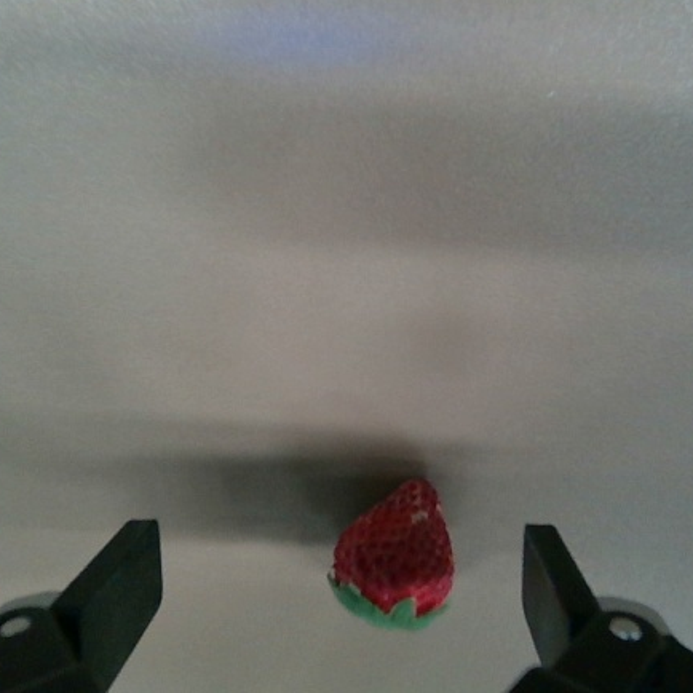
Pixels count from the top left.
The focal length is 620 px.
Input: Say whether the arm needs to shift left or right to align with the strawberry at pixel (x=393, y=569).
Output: right
